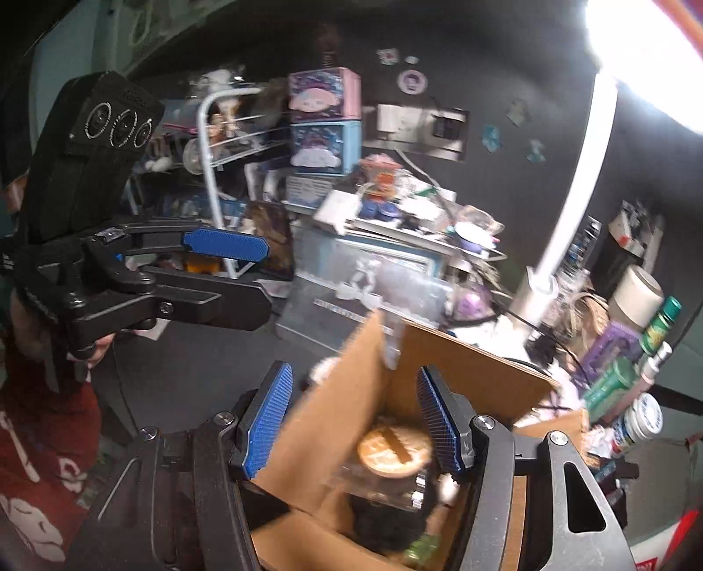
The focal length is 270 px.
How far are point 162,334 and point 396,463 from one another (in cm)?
44.5

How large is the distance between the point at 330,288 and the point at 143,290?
333 millimetres

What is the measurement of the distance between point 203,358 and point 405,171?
1.545 feet

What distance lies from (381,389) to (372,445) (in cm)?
5.8

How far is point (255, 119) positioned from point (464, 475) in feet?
1.83

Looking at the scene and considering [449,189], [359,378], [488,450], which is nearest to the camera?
[488,450]

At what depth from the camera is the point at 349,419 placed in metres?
0.20

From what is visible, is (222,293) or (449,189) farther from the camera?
(449,189)

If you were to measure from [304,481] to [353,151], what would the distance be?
445 millimetres

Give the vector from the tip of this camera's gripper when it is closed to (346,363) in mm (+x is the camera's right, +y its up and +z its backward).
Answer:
(-4, -5, -45)

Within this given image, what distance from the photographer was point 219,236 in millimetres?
163

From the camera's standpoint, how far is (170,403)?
312 millimetres

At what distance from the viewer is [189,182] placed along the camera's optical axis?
474 millimetres

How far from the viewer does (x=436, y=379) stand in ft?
0.33

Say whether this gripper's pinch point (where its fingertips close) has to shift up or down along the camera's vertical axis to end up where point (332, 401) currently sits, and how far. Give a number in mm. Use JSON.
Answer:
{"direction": "down", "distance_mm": 30}

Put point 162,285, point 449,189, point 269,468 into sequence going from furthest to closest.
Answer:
point 449,189, point 269,468, point 162,285

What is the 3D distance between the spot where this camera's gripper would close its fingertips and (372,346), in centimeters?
7.6

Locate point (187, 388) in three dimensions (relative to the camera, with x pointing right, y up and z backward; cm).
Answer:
(-24.4, -13.3, -33.6)

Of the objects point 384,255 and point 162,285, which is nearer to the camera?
point 162,285

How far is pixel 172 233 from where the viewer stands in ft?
0.46

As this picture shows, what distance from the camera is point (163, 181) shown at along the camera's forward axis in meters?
0.52

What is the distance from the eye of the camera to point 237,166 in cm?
48.6

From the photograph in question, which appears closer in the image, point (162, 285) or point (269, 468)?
point (162, 285)

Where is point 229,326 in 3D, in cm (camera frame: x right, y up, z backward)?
(-4.7, -1.0, -9.7)

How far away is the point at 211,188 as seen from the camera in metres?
0.35

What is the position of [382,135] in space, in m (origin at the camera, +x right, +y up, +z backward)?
(0.061, 0.316, -0.453)

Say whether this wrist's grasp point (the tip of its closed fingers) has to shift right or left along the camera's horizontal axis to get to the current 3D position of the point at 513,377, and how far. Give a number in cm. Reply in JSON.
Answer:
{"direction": "right", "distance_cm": 11.9}
